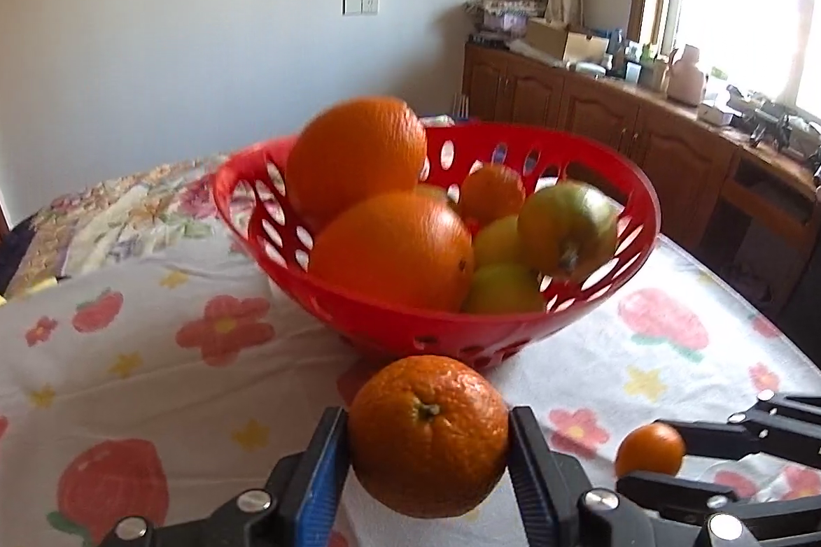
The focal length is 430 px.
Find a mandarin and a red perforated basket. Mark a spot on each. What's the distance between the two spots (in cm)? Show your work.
Mandarin: at (429, 423), depth ≈ 9.9 cm
Red perforated basket: at (278, 240), depth ≈ 24.7 cm
Offset across the image ≈ 11.5 cm
Depth offset = 24.7 − 9.9 = 14.8 cm
Total distance = √(offset across the image² + depth offset²) = √(11.5² + 14.8²) = 18.7 cm
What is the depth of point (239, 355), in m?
0.245
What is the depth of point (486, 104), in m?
2.019
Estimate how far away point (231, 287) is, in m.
0.293
